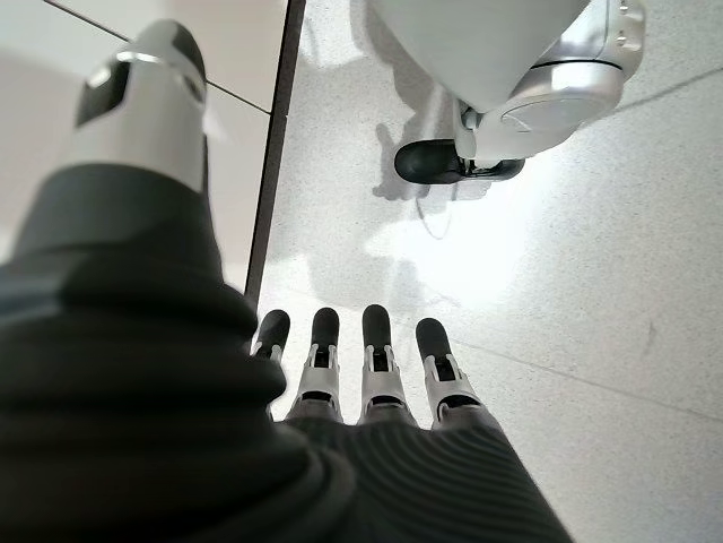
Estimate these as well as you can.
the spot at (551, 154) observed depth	52.2 centimeters.
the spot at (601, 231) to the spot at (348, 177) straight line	37.8 centimeters.
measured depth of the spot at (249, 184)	54.9 centimeters.
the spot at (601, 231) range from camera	51.7 centimeters.
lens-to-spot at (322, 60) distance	59.7 centimeters.
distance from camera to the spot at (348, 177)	60.7 centimeters.
